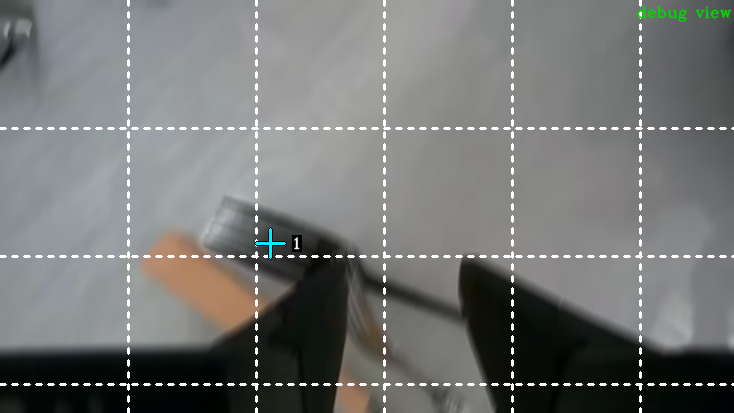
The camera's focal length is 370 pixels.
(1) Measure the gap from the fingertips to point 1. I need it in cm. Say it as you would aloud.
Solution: Ten centimetres.
